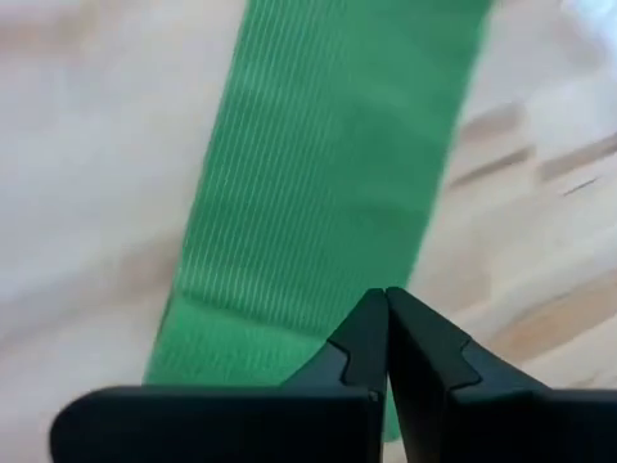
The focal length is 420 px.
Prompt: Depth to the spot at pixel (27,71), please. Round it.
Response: Seen from the camera, the spot at pixel (27,71) lies at a depth of 0.15 m.

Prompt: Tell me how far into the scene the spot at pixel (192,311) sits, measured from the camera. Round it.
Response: The distance from the camera to the spot at pixel (192,311) is 0.17 m.

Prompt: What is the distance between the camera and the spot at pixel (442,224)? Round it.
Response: Relative to the camera, the spot at pixel (442,224) sits at a depth of 0.19 m.

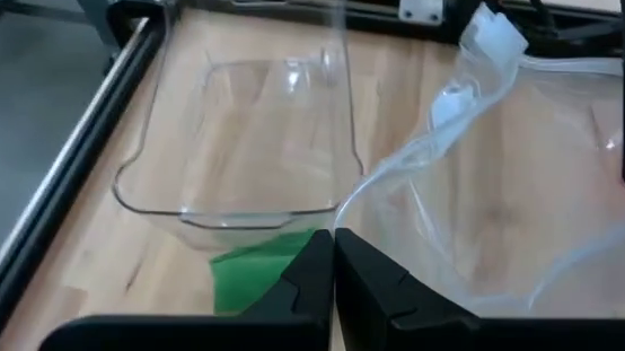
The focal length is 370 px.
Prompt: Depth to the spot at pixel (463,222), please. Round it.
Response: Seen from the camera, the spot at pixel (463,222) lies at a depth of 0.34 m.

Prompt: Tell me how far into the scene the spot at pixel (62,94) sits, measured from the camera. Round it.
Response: The distance from the camera to the spot at pixel (62,94) is 1.48 m.

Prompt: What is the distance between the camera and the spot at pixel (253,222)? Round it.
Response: Relative to the camera, the spot at pixel (253,222) sits at a depth of 0.34 m.

